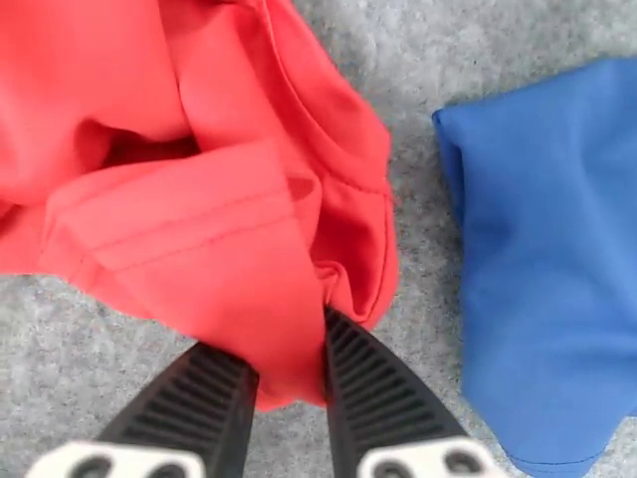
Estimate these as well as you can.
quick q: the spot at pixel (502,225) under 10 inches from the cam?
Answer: yes
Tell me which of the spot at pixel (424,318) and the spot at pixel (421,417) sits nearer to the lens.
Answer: the spot at pixel (421,417)
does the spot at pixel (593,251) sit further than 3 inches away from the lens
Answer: yes
